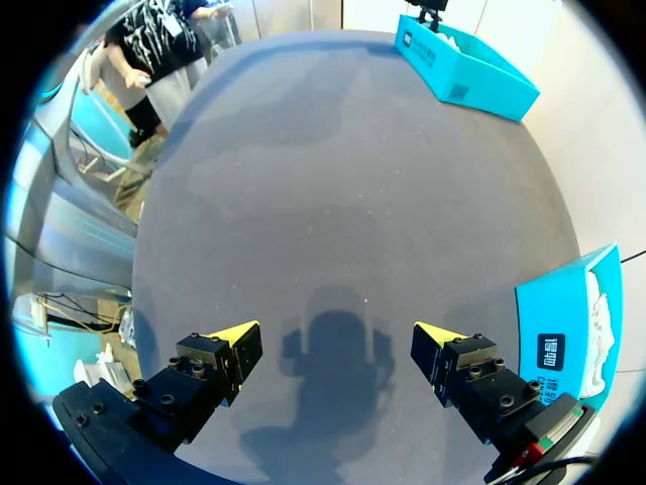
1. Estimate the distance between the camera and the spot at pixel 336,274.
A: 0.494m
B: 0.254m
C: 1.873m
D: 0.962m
B: 0.254m
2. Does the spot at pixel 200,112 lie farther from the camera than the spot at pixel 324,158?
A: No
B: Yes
B: Yes
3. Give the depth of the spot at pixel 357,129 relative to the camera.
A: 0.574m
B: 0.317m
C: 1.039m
B: 0.317m
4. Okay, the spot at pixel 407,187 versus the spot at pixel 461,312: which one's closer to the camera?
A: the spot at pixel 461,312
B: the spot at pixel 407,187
A: the spot at pixel 461,312
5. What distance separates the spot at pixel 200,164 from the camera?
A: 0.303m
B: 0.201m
A: 0.303m
